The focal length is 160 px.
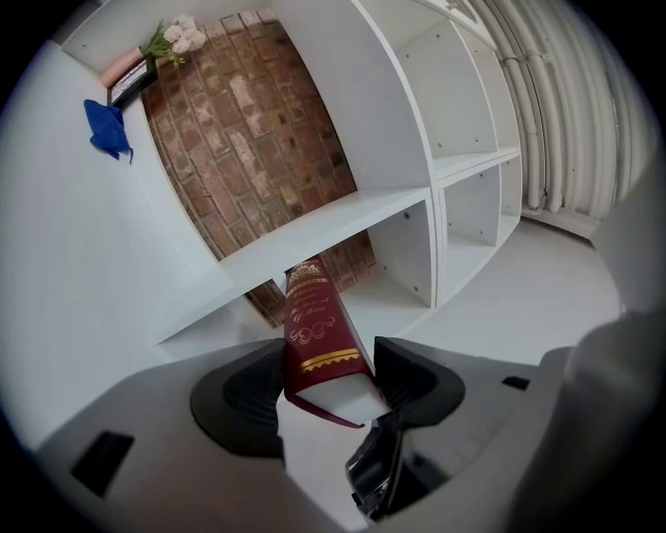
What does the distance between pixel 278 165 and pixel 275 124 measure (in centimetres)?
11.0

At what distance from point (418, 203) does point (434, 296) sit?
19.8cm

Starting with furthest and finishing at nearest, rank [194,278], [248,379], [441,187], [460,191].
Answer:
[460,191] → [194,278] → [441,187] → [248,379]

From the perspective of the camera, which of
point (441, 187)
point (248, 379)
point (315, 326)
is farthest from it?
point (441, 187)

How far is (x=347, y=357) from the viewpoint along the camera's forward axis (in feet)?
0.228

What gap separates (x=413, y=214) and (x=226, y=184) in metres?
0.422

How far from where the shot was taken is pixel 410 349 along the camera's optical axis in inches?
2.45

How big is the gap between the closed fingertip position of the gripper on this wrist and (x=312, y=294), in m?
0.040

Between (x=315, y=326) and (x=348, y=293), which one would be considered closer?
(x=315, y=326)

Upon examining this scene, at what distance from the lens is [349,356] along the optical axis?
7.0 cm

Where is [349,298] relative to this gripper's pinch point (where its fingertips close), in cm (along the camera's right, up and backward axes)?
(4.3, -4.3, -33.9)

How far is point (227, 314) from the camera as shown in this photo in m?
0.341

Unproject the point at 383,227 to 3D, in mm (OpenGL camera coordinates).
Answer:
(118, 86, -343)

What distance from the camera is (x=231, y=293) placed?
0.157m

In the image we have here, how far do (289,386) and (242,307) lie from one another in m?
0.427

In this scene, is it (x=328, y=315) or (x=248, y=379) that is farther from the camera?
(x=328, y=315)

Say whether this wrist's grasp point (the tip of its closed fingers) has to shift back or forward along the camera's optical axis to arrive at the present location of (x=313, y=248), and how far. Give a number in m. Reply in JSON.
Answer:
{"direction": "forward", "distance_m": 0.060}

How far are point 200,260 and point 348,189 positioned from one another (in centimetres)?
43.6

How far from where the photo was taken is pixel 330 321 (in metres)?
0.090

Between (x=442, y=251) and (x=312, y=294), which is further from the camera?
(x=442, y=251)

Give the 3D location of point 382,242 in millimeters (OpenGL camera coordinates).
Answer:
(127, 58, -380)

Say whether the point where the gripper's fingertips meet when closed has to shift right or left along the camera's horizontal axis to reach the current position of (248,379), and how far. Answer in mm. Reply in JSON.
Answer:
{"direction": "left", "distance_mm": 41}

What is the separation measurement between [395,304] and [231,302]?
428mm

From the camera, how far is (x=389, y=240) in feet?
1.136

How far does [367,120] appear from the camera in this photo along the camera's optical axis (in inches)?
8.41

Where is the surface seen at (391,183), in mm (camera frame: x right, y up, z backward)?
(111, 150, -261)

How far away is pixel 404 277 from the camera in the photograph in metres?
0.363
